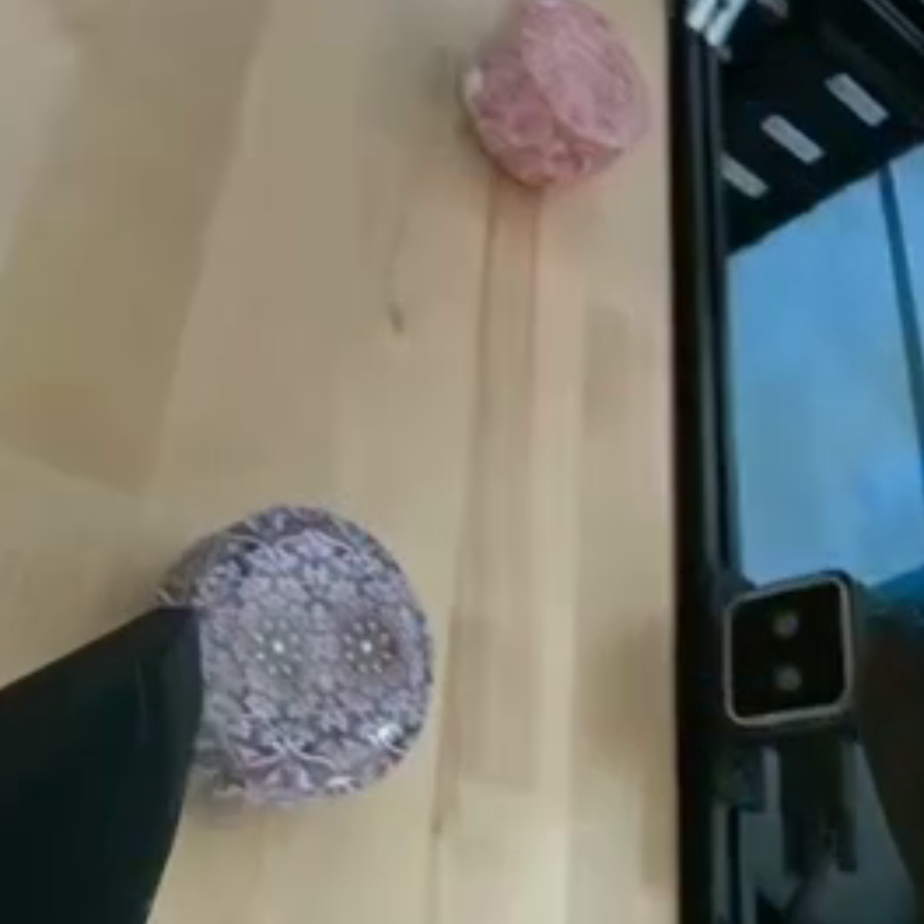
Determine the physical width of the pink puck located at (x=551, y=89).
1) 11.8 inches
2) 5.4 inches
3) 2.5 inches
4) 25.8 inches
3) 2.5 inches
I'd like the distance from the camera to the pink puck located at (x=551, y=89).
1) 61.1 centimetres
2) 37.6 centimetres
2) 37.6 centimetres
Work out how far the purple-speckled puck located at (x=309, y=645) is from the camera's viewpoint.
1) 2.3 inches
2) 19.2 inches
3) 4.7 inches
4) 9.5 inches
4) 9.5 inches
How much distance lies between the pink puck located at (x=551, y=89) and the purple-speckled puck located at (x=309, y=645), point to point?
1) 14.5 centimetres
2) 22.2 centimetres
2) 22.2 centimetres
